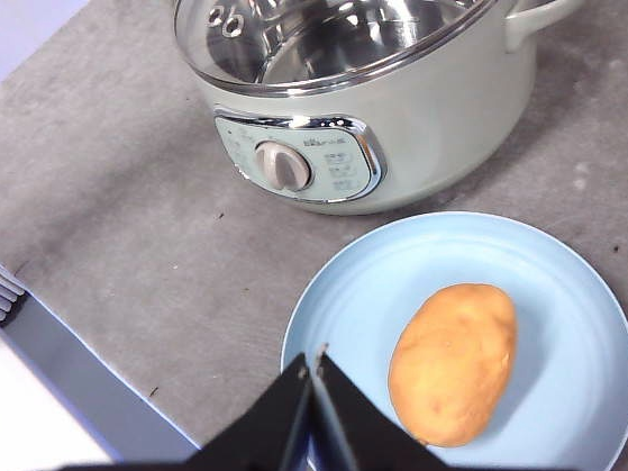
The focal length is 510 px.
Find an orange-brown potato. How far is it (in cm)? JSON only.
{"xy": [455, 361], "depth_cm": 25.8}
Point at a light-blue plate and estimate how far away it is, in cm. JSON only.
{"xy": [361, 282], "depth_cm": 35.8}
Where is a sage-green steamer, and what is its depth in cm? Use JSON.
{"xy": [451, 123], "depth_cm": 31.4}
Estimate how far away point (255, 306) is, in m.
0.386
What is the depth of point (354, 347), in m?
0.340
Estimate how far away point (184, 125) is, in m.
0.526
